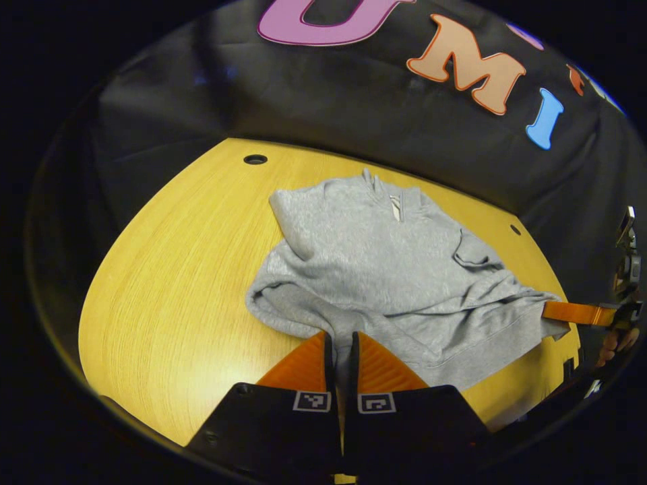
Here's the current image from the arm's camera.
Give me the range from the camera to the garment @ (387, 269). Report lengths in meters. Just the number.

0.254

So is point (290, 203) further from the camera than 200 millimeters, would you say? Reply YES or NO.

YES.

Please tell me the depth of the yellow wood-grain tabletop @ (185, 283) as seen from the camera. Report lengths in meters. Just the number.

0.212

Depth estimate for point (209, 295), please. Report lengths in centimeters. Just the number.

21.1

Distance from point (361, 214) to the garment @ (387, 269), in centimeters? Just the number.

11.7

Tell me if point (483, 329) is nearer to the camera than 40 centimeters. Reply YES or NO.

YES.

